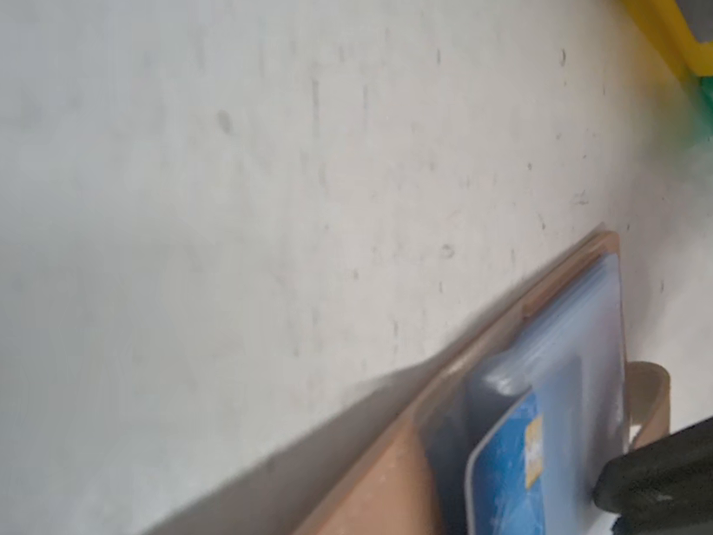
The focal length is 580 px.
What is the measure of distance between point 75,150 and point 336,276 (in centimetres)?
3.0

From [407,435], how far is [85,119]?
54mm

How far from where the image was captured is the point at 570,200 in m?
0.129

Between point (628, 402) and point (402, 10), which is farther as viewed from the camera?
point (628, 402)

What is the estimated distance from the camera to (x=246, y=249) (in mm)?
61

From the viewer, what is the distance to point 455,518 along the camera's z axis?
3.53 inches

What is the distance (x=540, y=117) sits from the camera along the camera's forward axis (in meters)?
0.112

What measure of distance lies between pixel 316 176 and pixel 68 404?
32mm

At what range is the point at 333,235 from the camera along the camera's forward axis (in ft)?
0.230

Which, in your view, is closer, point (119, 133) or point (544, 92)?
point (119, 133)

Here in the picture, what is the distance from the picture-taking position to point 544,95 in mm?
113

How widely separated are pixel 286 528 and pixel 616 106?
0.137 m

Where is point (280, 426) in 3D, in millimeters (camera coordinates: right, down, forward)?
(-8, 17, 66)

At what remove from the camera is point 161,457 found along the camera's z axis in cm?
5.6

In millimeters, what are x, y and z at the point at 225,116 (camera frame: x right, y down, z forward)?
(-12, -13, 59)

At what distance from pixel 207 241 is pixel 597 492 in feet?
0.382

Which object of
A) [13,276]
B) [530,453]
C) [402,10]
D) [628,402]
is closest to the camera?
[13,276]

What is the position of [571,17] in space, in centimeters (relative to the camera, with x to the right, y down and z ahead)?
(4.7, -5.0, 12.2)

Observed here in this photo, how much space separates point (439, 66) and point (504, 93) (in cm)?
2.1

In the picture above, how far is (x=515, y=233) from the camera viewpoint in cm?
10.7

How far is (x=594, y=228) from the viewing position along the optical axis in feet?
0.477

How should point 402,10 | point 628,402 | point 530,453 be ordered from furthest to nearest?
point 628,402 → point 530,453 → point 402,10

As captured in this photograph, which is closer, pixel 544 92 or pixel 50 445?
pixel 50 445
